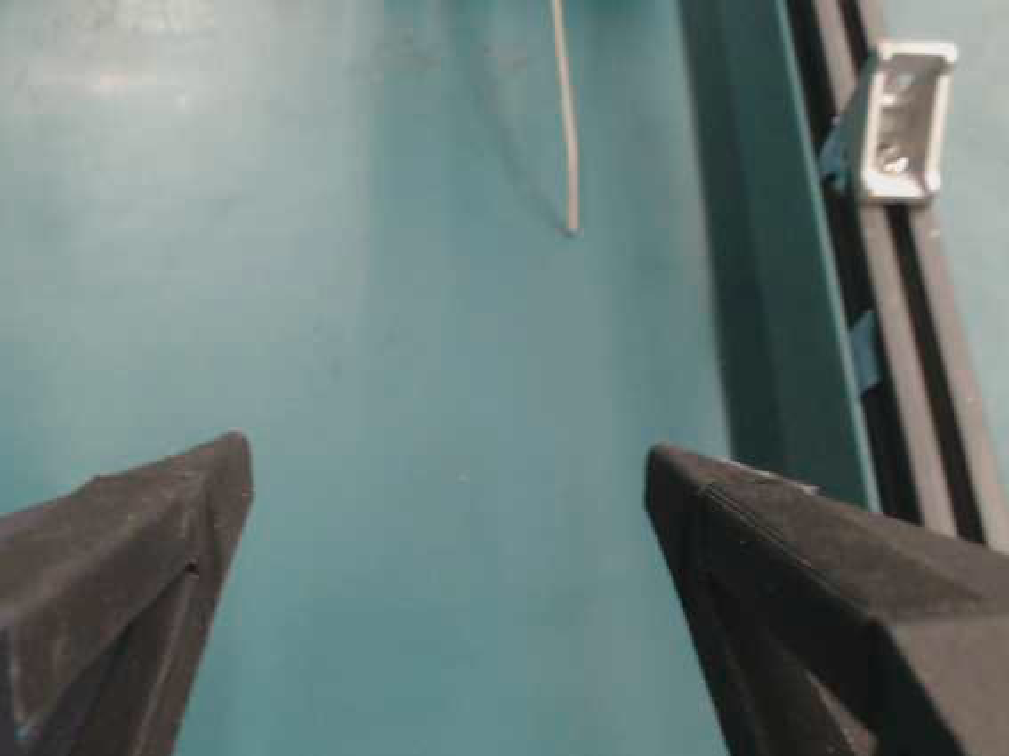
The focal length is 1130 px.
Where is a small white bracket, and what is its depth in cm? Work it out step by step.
Position in the image: (903, 121)
Edges: (876, 202), (897, 42)
Apparent size = sqrt((897 - 876)**2 + (202 - 42)**2) = 161 px
Actual size ~ 3.8 cm
Depth = focal length * actual size / apparent size = 1130 * 3.8 / 161 = 26.7 cm
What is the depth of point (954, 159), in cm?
33.9
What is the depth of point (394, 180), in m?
0.33
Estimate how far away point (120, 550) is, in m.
0.11
